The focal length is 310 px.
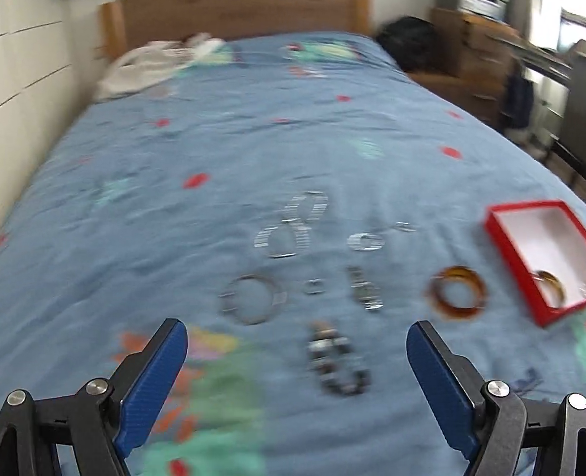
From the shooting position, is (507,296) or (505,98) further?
(505,98)

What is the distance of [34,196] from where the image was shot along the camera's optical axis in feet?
1.925

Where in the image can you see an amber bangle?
(459,294)

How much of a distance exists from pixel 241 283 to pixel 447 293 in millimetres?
261

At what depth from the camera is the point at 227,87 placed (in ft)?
3.295

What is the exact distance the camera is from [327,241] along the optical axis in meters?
0.431

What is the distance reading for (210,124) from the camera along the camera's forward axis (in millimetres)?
753

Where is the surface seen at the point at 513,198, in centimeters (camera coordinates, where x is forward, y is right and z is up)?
(50.0, 43.1, 7.8)

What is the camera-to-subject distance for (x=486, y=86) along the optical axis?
1.557 meters

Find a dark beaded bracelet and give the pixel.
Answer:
[339,364]

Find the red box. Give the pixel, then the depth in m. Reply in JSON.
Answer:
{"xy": [501, 242], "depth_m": 0.398}

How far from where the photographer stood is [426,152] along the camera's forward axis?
2.055 feet

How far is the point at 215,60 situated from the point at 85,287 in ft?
3.969

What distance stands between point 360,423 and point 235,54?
56.96 inches

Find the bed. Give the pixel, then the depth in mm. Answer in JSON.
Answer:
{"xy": [168, 176], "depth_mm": 572}

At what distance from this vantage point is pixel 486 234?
42.8cm

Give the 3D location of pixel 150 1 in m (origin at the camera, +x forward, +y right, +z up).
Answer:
(1.224, -0.787, 1.301)

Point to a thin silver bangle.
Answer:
(253, 299)

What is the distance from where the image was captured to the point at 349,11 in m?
1.471

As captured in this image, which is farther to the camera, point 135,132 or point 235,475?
point 135,132

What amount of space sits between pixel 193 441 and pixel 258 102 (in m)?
0.852

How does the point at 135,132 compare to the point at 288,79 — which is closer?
the point at 135,132
